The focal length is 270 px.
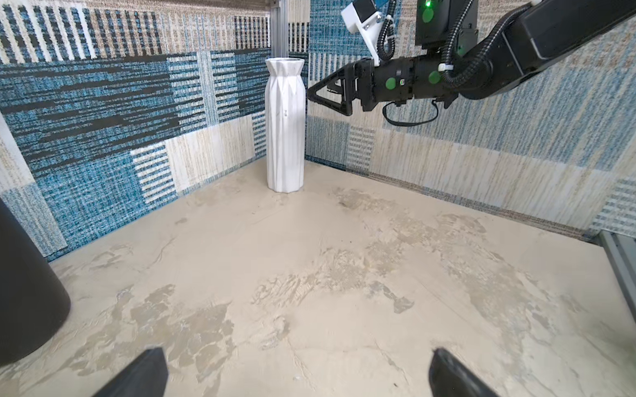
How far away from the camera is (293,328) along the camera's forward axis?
0.324 metres

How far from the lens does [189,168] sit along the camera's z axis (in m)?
0.600

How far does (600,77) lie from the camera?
475 millimetres

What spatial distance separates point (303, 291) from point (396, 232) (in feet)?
0.699

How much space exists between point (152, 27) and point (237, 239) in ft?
1.232

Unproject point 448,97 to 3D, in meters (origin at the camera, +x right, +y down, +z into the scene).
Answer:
(0.184, -0.135, 0.414)

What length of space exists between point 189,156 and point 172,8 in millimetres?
258

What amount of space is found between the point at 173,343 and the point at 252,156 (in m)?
0.541

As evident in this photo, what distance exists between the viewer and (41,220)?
38.7cm

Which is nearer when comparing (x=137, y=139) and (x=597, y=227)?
(x=137, y=139)

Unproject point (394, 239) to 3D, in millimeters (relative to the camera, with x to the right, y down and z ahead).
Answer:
(129, 66, 486)

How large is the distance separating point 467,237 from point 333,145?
1.332 feet

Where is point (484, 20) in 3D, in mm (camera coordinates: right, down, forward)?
(287, -289, 515)

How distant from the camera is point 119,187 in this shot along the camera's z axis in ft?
1.566

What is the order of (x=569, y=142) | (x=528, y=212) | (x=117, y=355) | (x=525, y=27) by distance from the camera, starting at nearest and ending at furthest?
(x=117, y=355) → (x=525, y=27) → (x=569, y=142) → (x=528, y=212)

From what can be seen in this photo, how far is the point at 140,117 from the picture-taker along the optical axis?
0.484m

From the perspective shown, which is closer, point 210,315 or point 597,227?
point 210,315

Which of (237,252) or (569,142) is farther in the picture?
(569,142)

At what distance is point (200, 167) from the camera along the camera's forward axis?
624 mm

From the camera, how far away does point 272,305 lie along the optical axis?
350 millimetres

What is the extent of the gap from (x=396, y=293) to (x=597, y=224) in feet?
1.453

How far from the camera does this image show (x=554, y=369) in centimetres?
31.1

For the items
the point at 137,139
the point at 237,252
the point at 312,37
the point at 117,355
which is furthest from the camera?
the point at 312,37
